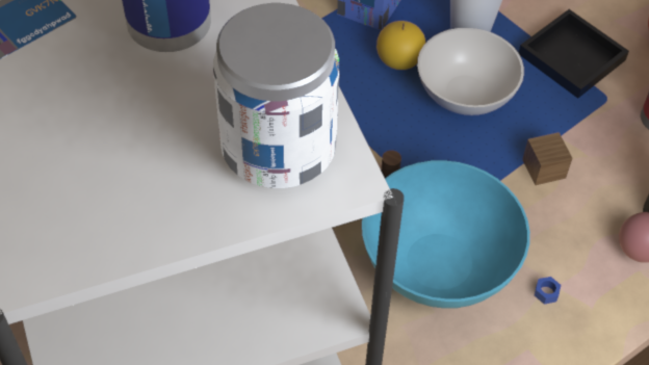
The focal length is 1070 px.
Input: Tell me: the point at (595,43) or the card @ (10,24), which is nearer the camera?
Output: card @ (10,24)
Input: How much distance separates the camera from the point at (420,242) in cm? Just the number.
Output: 122
Input: What's the depth to the tray @ (573,53) in cm? Just the number.
Output: 140
Input: Looking at this photo, what's the depth of the bowl @ (470,71) in cm? Just the number.
Output: 137
Input: depth from camera for the point at (548,322)
I need it in cm. Just the number.
Output: 117
Input: What's the difference between how far the point at (471,48) is and how far the point at (13,237) is from the camera in cm? Just the number.
Output: 64
